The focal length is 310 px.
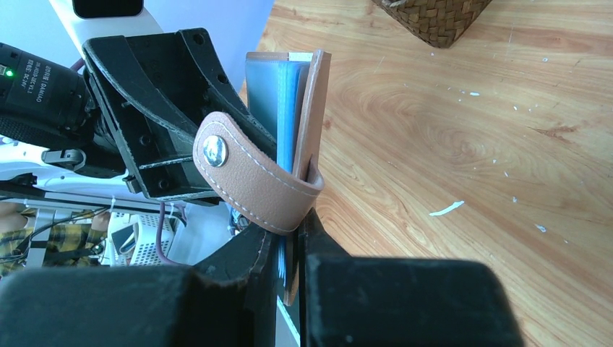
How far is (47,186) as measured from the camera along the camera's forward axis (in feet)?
1.528

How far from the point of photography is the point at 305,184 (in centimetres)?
9.6

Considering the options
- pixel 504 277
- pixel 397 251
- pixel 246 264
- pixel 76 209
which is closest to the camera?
pixel 246 264

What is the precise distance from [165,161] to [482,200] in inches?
9.56

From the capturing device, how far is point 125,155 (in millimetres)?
196

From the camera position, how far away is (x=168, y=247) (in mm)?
882

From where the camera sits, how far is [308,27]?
1.727ft

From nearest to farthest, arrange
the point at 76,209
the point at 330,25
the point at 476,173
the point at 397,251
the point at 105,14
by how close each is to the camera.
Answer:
the point at 105,14, the point at 476,173, the point at 397,251, the point at 330,25, the point at 76,209

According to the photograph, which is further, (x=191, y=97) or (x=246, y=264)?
(x=191, y=97)

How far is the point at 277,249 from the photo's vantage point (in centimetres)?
11.3

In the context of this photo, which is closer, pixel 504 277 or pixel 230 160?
pixel 230 160

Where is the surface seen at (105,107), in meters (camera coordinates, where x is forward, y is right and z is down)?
(0.188, -0.121, -0.039)

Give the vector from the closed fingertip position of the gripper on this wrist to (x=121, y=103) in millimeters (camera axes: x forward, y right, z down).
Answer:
(35, -103, -59)

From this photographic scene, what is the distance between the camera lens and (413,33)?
1.046ft

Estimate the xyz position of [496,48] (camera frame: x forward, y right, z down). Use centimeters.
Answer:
(26.8, 16.9, -10.7)

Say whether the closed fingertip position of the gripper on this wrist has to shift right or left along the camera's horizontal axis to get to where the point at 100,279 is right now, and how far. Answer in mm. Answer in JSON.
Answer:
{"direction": "left", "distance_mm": 16}

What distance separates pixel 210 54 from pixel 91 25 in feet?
0.234

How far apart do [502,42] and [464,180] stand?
0.124 metres

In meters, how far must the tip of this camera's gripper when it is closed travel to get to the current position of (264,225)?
0.049

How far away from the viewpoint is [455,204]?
0.272 m

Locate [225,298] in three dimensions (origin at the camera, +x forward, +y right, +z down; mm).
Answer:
(51, -13, 21)

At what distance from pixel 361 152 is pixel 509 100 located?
162 mm

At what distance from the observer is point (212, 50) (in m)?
0.213

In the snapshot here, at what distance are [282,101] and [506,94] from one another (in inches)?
9.19

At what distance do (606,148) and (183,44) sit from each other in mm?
283

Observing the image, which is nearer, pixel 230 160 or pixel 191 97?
pixel 230 160

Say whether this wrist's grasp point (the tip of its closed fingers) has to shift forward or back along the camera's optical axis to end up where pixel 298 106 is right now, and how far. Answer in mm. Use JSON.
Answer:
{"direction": "back", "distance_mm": 43}
